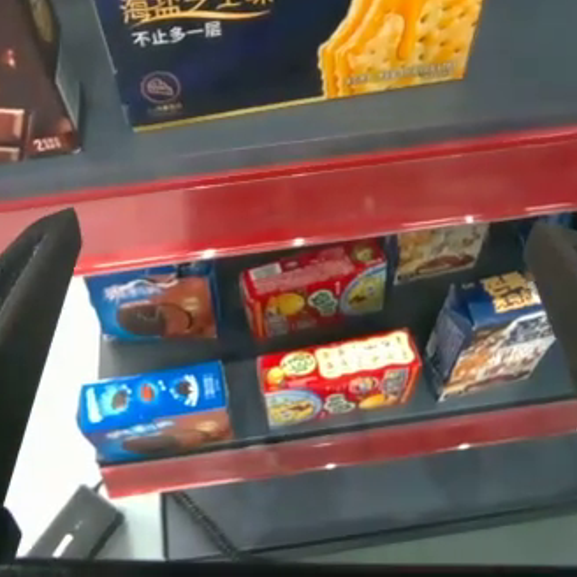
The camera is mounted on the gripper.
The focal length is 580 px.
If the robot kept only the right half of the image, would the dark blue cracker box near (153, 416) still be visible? no
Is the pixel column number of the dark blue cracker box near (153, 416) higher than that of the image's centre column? no
